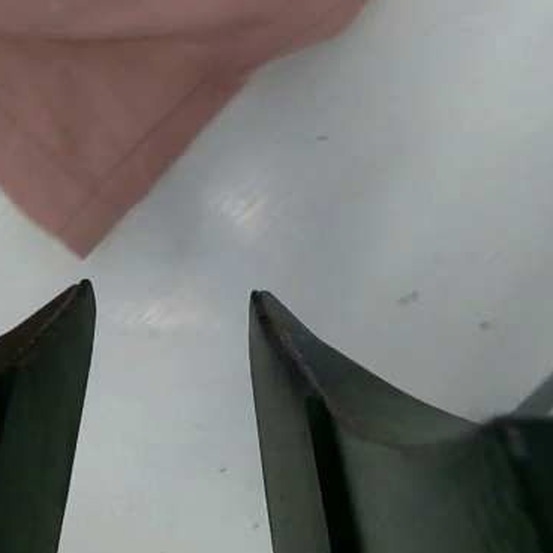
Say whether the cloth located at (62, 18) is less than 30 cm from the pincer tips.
Yep

